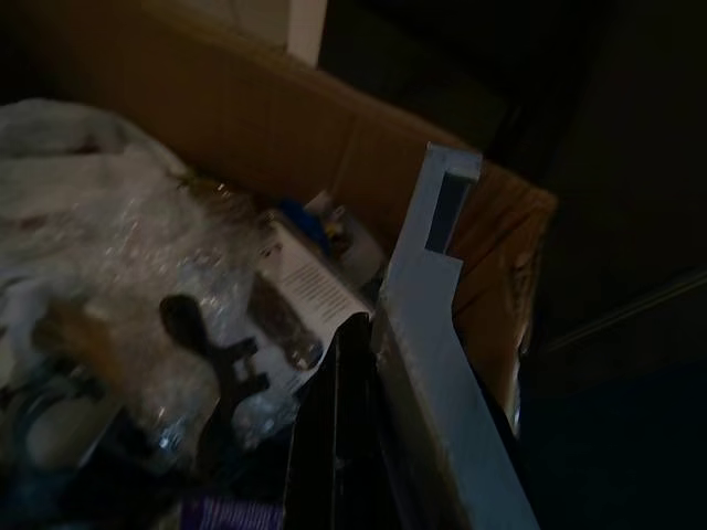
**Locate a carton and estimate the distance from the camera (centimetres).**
(x=308, y=293), 27.3 centimetres

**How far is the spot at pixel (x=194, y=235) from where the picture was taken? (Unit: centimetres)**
26.9 centimetres.

